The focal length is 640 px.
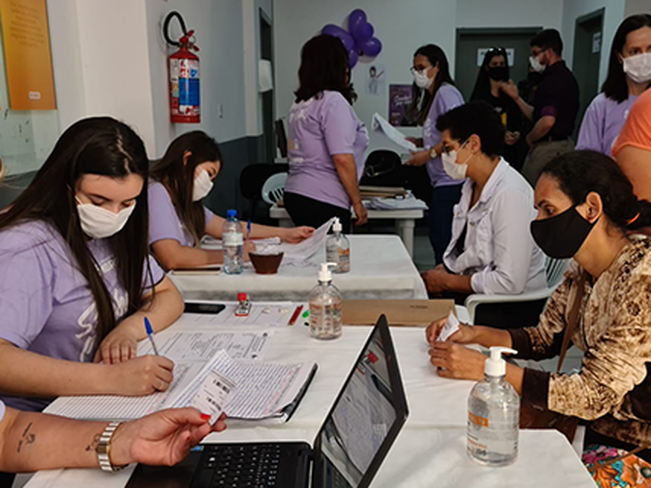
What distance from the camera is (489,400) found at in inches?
40.3

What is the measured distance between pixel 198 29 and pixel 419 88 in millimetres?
1795

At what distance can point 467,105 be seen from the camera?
261 cm

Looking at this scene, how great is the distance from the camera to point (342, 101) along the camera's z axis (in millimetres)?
3320

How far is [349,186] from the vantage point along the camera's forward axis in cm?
343

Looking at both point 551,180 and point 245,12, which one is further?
point 245,12

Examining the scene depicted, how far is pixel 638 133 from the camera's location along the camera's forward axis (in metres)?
1.87

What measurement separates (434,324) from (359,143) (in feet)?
7.11

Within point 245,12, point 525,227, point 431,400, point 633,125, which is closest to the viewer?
point 431,400

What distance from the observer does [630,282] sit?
4.22 ft

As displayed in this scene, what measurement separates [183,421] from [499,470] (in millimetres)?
514

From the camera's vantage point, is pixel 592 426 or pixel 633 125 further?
pixel 633 125

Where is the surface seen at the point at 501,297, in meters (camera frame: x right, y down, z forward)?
(0.66, 0.20, 2.36)

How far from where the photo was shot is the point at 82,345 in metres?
1.57

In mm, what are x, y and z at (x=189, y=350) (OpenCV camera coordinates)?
(-325, 256, 1546)

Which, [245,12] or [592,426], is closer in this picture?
[592,426]

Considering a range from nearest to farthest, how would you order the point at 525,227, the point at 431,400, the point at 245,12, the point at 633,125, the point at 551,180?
the point at 431,400
the point at 551,180
the point at 633,125
the point at 525,227
the point at 245,12

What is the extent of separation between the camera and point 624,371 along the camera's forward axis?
1.25 meters

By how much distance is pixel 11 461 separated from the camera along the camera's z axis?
3.50 ft

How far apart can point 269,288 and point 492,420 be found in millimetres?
1306

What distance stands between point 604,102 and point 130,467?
2970 mm

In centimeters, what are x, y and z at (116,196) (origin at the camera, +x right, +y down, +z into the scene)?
(-50, -11, 155)

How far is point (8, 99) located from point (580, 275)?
1938mm
